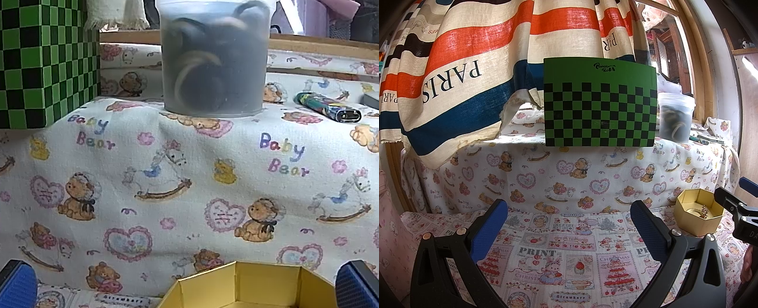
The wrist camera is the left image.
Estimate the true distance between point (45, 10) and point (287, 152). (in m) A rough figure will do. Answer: 0.18 m
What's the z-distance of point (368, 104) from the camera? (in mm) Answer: 299 mm
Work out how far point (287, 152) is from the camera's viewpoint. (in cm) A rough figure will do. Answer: 23 cm
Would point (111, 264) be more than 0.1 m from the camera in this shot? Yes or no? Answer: yes
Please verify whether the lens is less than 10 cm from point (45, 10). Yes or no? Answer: no
